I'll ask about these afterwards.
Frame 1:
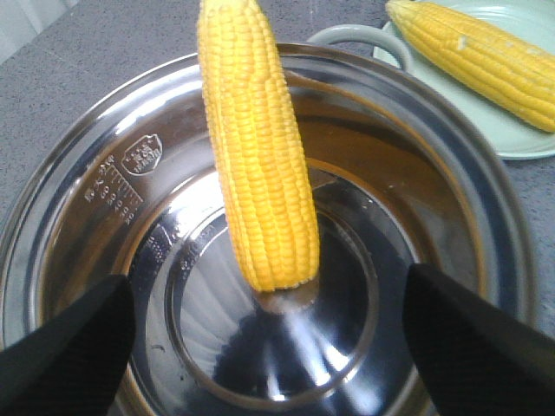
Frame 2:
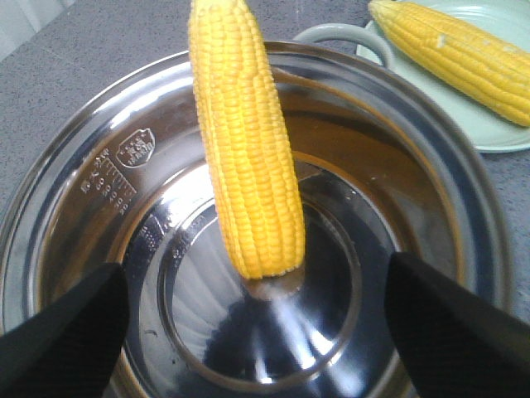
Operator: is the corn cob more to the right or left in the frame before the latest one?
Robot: Right.
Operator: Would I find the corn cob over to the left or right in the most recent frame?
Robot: Right.
